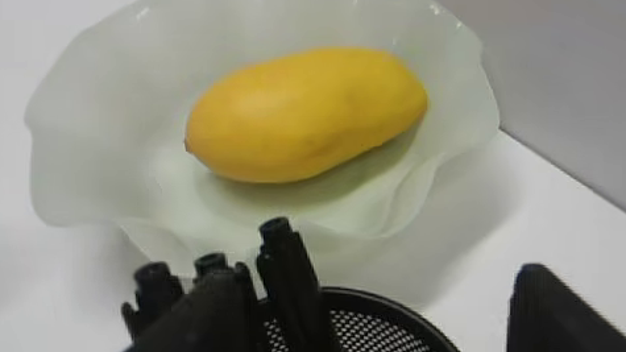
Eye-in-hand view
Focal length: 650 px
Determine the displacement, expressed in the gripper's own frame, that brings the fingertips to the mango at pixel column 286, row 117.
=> left 3.9 cm, down 2.3 cm, forward 18.9 cm
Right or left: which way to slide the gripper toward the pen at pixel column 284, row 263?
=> left
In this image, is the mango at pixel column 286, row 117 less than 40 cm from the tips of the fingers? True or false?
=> true
